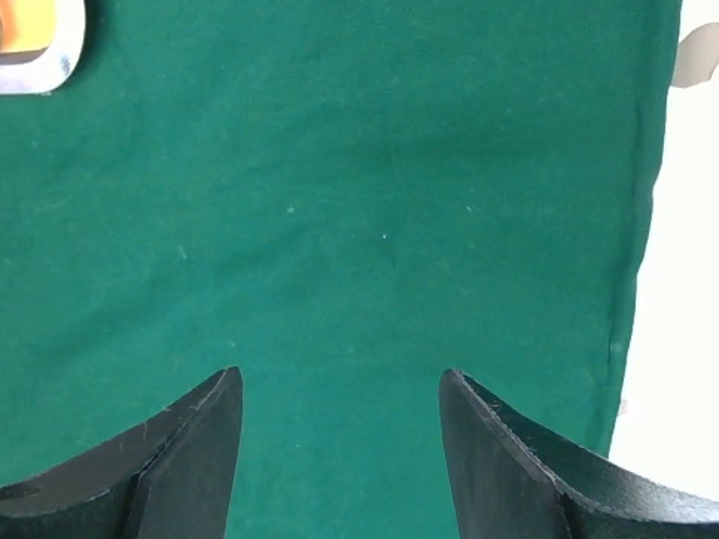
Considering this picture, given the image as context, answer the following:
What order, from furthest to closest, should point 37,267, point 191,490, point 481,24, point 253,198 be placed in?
point 37,267
point 253,198
point 481,24
point 191,490

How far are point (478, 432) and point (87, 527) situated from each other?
70 millimetres

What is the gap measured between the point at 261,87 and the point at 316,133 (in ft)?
0.084

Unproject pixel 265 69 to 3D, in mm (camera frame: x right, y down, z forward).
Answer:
(-34, -71, 214)

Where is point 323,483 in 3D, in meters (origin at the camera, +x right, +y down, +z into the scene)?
(-0.019, 0.112, 0.298)

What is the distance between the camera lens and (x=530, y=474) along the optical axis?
8.0 cm

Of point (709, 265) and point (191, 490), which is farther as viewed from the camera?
point (709, 265)

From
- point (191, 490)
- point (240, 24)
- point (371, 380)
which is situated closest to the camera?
point (191, 490)

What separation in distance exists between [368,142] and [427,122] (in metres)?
0.023

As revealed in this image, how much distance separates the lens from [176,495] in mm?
89

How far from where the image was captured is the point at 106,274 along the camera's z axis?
0.278 meters

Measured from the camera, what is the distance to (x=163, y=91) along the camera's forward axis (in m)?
0.228

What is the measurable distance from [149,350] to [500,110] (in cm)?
20.3

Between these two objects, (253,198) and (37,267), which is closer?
(253,198)

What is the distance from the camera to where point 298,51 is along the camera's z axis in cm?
20.8

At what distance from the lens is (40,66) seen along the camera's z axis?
0.227 metres

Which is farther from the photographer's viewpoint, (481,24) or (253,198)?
(253,198)

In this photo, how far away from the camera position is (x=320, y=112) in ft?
0.705

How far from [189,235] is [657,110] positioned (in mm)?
183

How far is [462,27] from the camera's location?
19.0 cm

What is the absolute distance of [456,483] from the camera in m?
0.128

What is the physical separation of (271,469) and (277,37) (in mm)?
211

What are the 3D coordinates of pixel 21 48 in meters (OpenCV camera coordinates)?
(-0.133, -0.087, 0.232)
